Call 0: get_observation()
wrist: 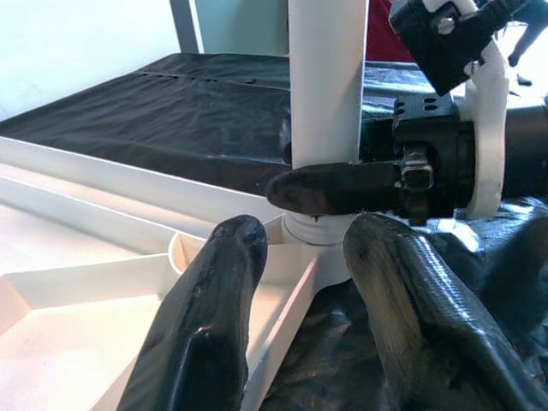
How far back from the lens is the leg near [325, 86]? The leg near [325, 86] sits about 160 millimetres away.
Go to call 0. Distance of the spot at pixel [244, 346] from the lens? The spot at pixel [244, 346] sits about 68 millimetres away.
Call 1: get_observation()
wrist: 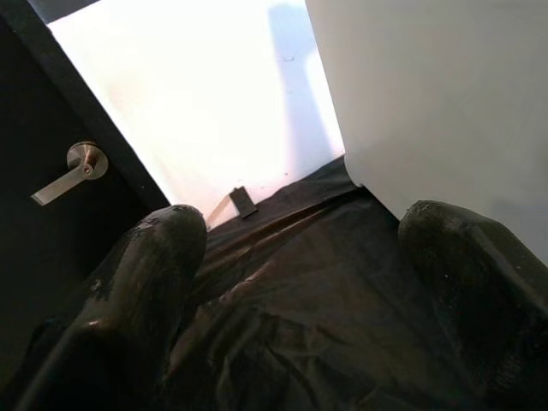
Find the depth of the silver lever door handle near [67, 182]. The depth is 572 millimetres.
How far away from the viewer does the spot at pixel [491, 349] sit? The depth is 67 millimetres.
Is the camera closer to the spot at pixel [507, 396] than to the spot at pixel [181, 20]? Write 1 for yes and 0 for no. 1
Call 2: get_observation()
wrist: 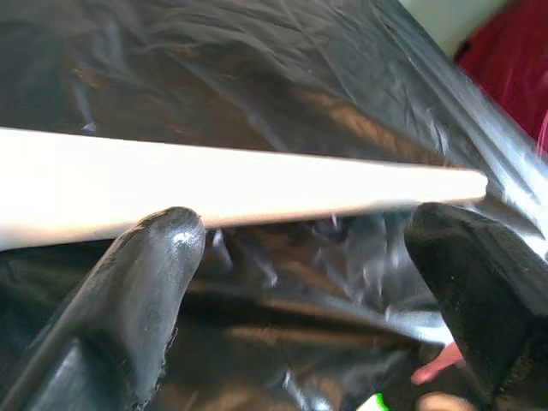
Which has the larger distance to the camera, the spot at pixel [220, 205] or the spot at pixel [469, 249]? Farther: the spot at pixel [220, 205]
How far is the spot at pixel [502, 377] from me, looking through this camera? Its depth is about 65 millimetres.
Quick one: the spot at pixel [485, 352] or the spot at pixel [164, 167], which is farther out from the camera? The spot at pixel [164, 167] lies farther out.
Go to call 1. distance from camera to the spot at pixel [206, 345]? Looks like 389 millimetres.
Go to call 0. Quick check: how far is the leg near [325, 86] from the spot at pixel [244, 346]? I get 127 millimetres.
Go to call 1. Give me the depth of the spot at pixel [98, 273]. It's 65 millimetres away.
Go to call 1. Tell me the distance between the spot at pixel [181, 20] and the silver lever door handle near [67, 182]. About 322 millimetres.
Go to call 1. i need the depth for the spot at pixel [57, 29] I'd estimate 437 millimetres.
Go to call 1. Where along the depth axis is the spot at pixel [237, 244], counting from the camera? That's 549 millimetres.
